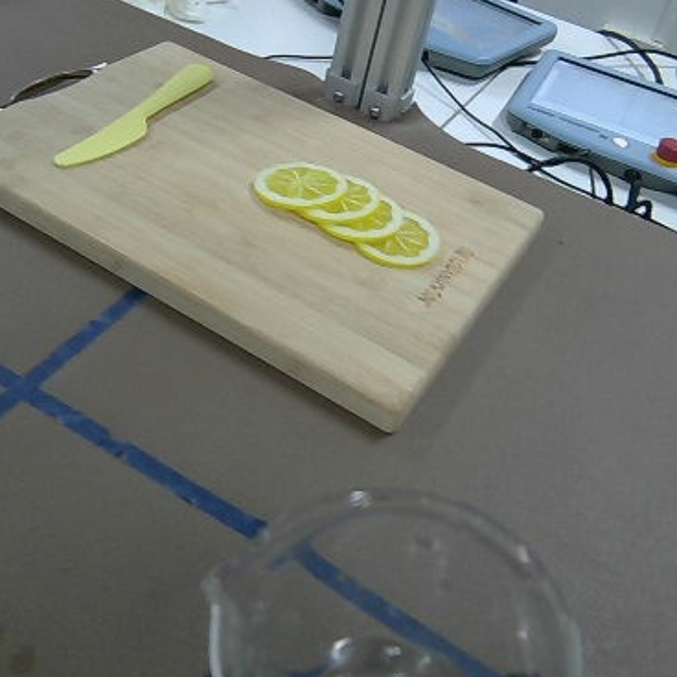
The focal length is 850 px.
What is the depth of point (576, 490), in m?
0.42
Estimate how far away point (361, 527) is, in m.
0.38
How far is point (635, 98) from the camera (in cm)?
100.3
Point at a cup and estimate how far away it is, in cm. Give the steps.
Location: (370, 595)
Edge pixels: (206, 595), (560, 595)
Size in pixels = 560 - 206 = 354 px
Real size ~ 15.1 cm
Distance from the camera = focal length * real size / size in pixels = 850 * 15.1 / 354 = 36.3 cm
